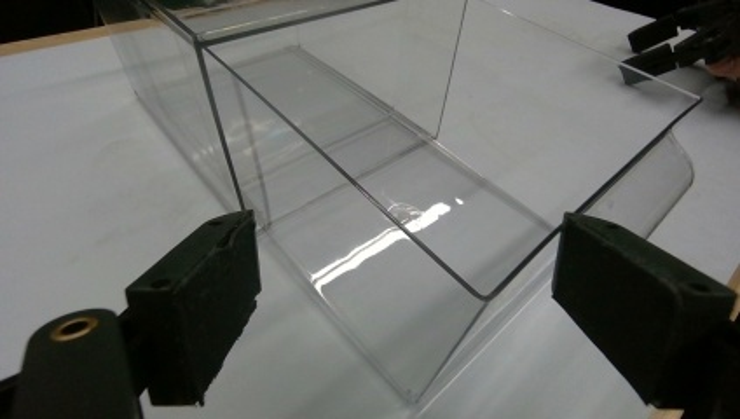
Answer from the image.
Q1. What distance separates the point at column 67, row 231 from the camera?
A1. Around 21.1 centimeters.

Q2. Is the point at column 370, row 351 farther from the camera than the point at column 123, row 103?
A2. No.

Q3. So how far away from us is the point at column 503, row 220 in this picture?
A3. Around 23.4 centimeters.

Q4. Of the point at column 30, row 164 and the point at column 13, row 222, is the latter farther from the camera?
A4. No.

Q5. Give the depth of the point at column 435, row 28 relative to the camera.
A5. Around 23.0 centimeters.

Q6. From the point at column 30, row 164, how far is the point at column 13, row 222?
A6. Around 5.3 centimeters.

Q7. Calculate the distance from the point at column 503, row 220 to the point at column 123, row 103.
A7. Around 29.9 centimeters.

